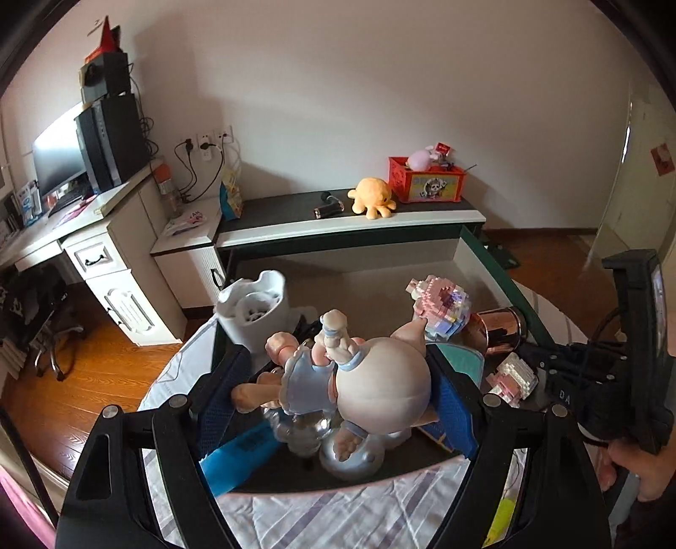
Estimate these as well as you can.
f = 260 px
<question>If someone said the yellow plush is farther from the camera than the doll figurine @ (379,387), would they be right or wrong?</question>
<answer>right</answer>
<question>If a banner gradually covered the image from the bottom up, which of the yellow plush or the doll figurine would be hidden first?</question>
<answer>the doll figurine</answer>
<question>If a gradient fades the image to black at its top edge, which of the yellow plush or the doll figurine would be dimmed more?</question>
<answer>the yellow plush</answer>
